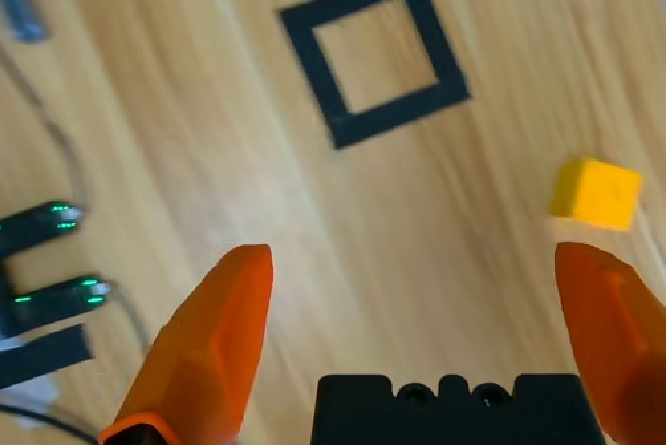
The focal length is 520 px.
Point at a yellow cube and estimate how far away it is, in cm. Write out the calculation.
Pixel: (596, 194)
Endpoints: (558, 183), (636, 203)
Apparent size = √((636 - 558)² + (203 - 183)²) = 81 px
Real size ≈ 5.2 cm
Distance = focal length · real size / apparent size = 520 · 5.2 / 81 = 33.4 cm
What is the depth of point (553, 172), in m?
0.369
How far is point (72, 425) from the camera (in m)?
0.351
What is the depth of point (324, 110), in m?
0.353
